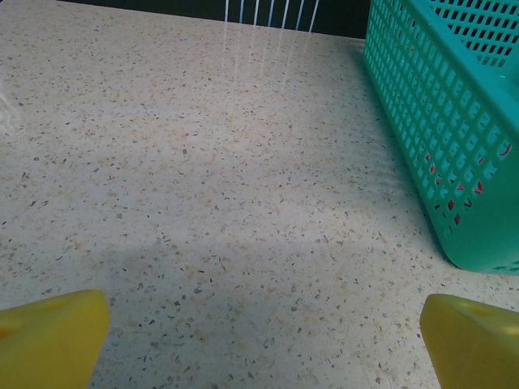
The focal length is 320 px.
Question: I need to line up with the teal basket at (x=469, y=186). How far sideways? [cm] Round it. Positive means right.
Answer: 11

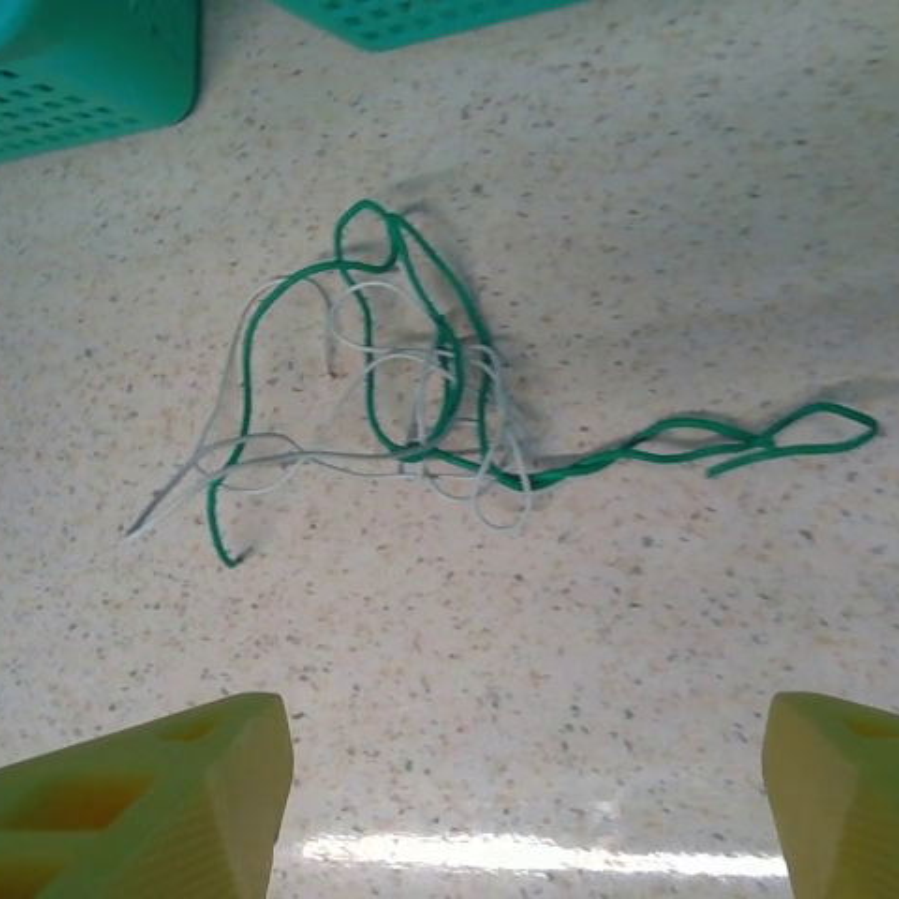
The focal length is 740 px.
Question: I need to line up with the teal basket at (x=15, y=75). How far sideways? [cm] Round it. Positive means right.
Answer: -17

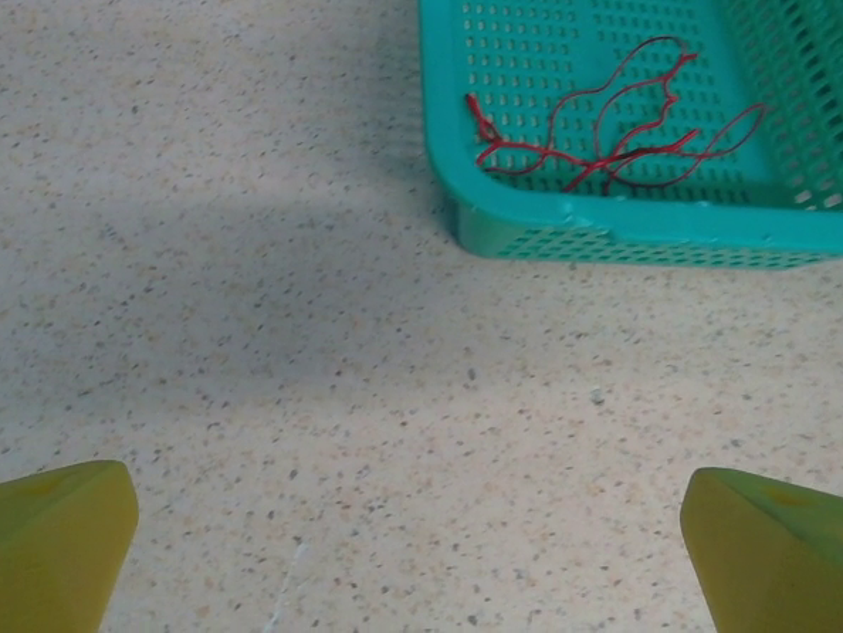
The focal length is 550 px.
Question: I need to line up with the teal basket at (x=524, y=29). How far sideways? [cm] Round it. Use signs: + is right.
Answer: 7

